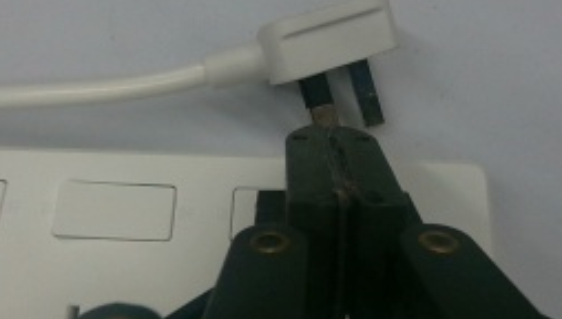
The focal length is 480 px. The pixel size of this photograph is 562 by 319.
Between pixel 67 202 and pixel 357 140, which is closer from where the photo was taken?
pixel 357 140

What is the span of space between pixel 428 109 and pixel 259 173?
2.43 inches

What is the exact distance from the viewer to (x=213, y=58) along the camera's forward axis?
0.132 metres

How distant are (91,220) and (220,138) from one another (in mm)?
47

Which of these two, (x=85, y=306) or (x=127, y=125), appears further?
(x=127, y=125)

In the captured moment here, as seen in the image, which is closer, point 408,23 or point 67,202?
point 67,202

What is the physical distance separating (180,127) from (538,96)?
0.113 meters

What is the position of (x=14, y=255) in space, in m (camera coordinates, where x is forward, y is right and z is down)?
(0.118, -0.065, 0.023)

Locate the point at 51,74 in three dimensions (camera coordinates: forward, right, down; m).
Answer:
(0.159, -0.076, -0.028)

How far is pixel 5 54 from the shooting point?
0.161m

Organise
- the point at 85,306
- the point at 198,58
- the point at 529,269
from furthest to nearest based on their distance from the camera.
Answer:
the point at 198,58, the point at 529,269, the point at 85,306

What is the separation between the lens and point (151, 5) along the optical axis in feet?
0.538

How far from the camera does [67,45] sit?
16.1cm

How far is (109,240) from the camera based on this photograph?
0.387ft

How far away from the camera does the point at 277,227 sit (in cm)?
7.4

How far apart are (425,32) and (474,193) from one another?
6.4 cm

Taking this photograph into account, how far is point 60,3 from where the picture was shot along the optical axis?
0.544ft

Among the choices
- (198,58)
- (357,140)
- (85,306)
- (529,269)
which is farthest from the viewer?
(198,58)

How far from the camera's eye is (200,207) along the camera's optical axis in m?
0.119

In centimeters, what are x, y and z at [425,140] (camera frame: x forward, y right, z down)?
(14.7, 4.4, -0.6)

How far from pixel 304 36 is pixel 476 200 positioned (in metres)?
0.059

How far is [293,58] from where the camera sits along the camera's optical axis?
0.397 feet

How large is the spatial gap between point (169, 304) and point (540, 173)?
0.365 feet
